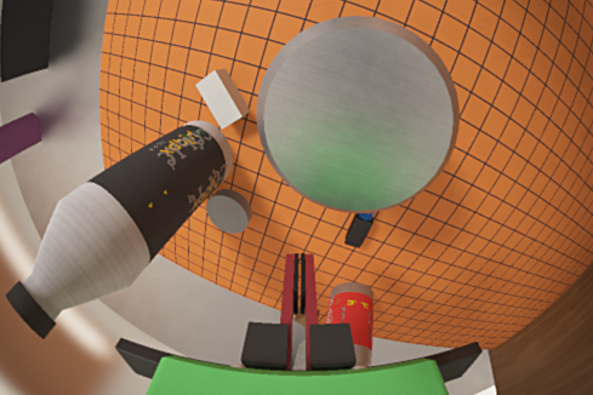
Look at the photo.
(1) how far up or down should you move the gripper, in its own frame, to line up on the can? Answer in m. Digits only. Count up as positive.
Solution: 0.08
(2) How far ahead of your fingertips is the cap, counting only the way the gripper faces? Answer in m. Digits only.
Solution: 0.11
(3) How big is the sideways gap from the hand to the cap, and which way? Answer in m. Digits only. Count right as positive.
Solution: -0.07
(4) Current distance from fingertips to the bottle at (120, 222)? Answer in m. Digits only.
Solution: 0.10
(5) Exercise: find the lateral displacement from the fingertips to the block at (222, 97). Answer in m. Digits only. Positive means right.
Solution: -0.06
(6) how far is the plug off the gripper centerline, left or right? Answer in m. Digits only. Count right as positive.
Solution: 0.05
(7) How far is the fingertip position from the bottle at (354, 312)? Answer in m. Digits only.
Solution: 0.16
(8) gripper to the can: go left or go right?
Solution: right
